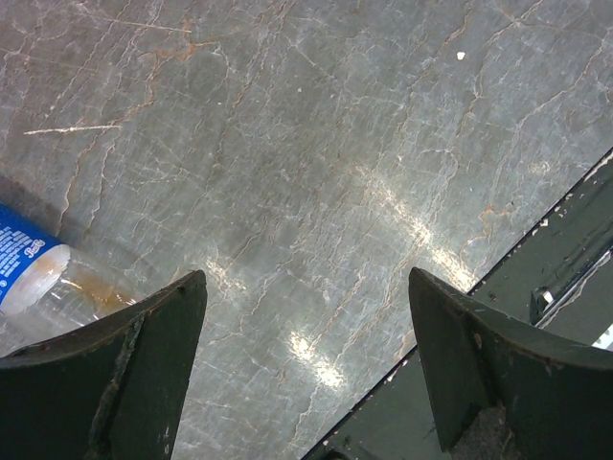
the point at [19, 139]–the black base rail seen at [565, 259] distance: 449 millimeters.
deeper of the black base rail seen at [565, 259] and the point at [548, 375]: The black base rail seen at [565, 259].
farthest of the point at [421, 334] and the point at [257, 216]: The point at [257, 216].
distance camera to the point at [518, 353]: 72 millimeters.
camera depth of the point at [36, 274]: 239 millimeters.
